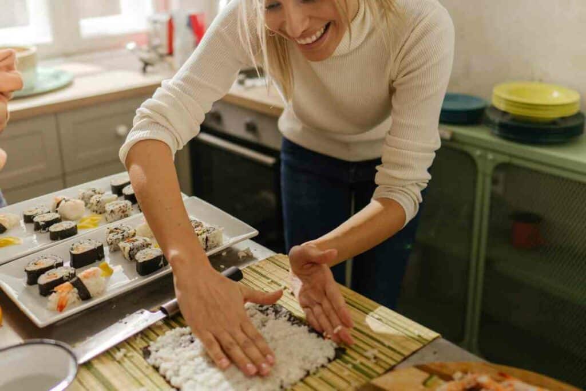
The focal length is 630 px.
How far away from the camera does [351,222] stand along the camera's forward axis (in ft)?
3.94

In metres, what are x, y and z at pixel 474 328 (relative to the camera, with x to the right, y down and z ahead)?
(0.60, 0.44, 2.07)

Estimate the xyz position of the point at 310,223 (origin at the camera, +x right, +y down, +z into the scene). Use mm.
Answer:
(45, 72, 1625)

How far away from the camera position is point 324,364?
3.08 feet

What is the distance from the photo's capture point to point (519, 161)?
1779 millimetres

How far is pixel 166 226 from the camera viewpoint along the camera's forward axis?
3.67 ft

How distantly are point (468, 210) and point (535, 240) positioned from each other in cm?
22

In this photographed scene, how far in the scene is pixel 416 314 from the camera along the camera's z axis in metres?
2.30

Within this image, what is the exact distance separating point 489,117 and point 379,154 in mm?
489

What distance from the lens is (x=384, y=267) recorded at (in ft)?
5.07

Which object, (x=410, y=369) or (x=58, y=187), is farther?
(x=58, y=187)

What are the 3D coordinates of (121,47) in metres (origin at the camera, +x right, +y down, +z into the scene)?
(-0.81, -0.70, 2.98)

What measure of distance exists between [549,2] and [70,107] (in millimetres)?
1640

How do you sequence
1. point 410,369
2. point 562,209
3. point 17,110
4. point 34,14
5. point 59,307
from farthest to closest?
point 34,14 → point 17,110 → point 562,209 → point 59,307 → point 410,369

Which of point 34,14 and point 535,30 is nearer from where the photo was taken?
point 535,30

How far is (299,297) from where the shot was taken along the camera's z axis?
3.56 ft

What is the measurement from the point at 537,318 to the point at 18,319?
1.51 meters

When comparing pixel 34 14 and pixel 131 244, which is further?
pixel 34 14

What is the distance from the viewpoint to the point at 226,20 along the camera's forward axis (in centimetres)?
126

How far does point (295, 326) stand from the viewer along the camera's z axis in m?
1.02

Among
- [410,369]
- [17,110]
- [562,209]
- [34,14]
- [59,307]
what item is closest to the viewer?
[410,369]

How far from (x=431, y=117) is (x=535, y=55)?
94 cm

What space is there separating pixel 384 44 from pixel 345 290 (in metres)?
0.50
